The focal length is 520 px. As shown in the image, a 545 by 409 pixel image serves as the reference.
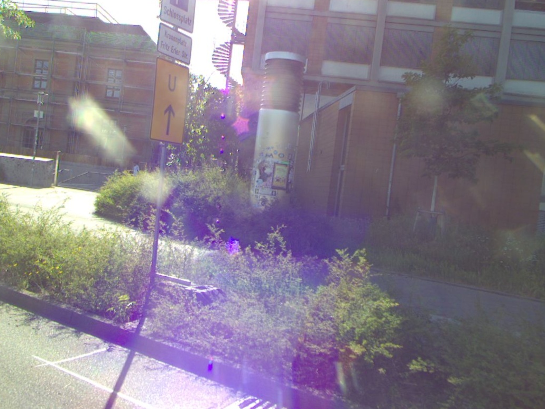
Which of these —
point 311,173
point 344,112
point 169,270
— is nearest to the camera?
point 169,270

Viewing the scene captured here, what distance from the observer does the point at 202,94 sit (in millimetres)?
18767

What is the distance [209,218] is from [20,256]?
575cm

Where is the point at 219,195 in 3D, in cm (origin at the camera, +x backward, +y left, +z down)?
(-1214, 127, -21)

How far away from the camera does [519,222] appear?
18307 mm

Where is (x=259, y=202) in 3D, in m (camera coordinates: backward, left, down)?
(-11.80, 0.31, -0.05)

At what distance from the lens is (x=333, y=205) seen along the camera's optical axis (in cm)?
2115

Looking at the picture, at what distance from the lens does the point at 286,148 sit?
11.8 m

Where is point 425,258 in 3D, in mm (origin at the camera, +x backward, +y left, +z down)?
(-10762, -2993, 1036)

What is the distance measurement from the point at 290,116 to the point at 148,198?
14.0 ft

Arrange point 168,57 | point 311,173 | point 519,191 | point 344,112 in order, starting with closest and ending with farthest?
point 168,57 < point 519,191 < point 344,112 < point 311,173

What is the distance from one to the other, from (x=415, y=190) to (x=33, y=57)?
35843 mm

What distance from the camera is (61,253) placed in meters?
5.74

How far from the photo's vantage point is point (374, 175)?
18.6m

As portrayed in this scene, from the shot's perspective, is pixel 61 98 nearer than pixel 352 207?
No

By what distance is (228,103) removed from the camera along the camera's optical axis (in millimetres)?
25031

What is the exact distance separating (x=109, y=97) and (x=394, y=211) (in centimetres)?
3649

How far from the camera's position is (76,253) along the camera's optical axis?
6608 millimetres

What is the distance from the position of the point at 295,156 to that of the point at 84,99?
115ft

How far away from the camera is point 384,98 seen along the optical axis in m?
18.5

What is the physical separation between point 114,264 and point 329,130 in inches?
684

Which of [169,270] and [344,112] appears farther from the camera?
[344,112]

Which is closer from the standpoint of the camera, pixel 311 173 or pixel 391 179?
pixel 391 179
